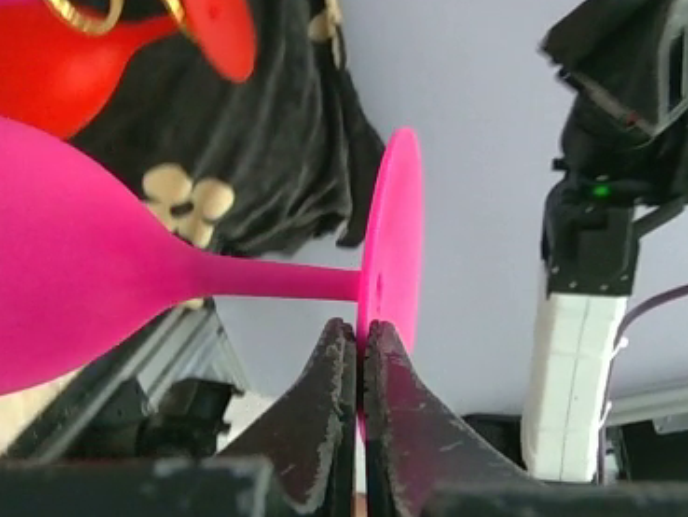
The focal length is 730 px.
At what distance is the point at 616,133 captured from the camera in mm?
435

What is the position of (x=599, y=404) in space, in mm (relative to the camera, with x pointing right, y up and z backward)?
(192, -109, -544)

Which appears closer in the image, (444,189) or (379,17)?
(379,17)

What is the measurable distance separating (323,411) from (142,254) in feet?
0.290

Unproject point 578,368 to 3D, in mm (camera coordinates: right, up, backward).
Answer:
(172, -80, -529)

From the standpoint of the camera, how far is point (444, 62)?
777mm

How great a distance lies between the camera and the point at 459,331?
3.019ft

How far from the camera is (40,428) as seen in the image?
0.644 meters

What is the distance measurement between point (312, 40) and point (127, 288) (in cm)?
62.5

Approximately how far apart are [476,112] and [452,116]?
0.088 feet

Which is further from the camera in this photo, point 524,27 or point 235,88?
point 524,27

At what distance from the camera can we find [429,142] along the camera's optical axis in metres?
0.819

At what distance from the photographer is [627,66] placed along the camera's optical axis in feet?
1.157

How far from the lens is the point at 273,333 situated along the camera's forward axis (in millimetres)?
987

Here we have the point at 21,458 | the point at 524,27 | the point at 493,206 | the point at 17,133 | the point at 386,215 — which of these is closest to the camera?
the point at 386,215

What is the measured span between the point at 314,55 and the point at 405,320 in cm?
59.2

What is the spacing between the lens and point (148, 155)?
0.677m

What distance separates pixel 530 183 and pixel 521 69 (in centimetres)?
13.0

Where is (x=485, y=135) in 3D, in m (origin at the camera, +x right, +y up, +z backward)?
(0.158, 0.137, -0.804)

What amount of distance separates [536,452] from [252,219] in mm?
355

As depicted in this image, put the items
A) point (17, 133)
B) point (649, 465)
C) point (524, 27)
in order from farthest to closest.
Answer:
point (649, 465) → point (524, 27) → point (17, 133)

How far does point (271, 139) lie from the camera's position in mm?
696

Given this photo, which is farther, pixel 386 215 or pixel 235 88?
pixel 235 88
